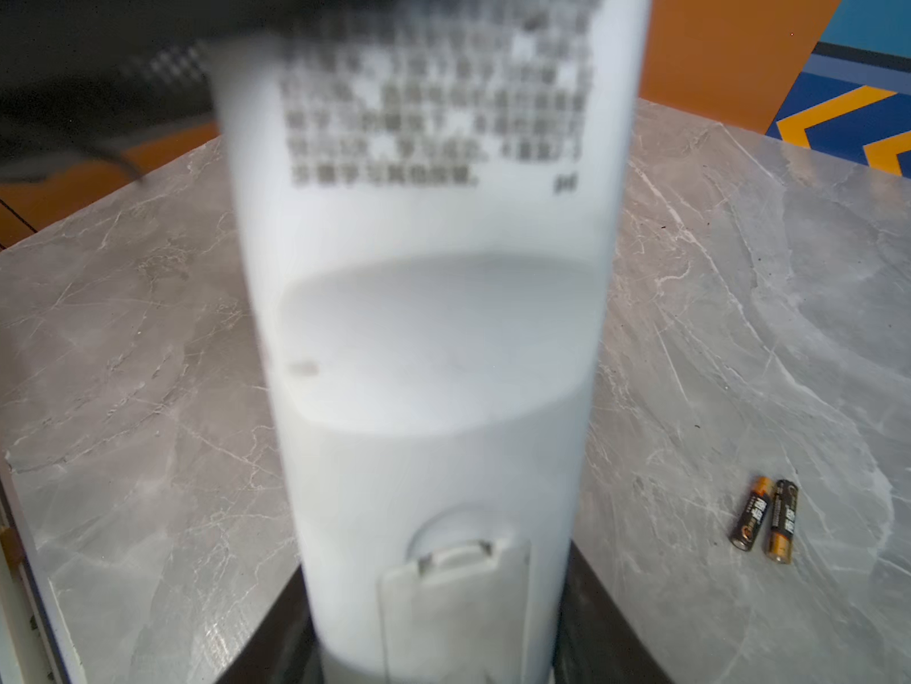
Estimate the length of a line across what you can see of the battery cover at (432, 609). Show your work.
Physical size: about 2.3 cm
Edge pixels: (378, 609), (526, 609)
Apparent size = 526 - 378 = 148 px
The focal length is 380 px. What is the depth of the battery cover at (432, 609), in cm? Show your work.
Depth = focal length * physical size / apparent size = 380 * 2.3 / 148 = 5.9 cm
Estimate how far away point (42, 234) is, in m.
0.427
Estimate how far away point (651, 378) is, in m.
0.279
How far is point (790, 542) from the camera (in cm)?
20.9
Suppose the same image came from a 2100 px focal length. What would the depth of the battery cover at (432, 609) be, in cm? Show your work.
Depth = focal length * physical size / apparent size = 2100 * 2.3 / 148 = 32.6 cm
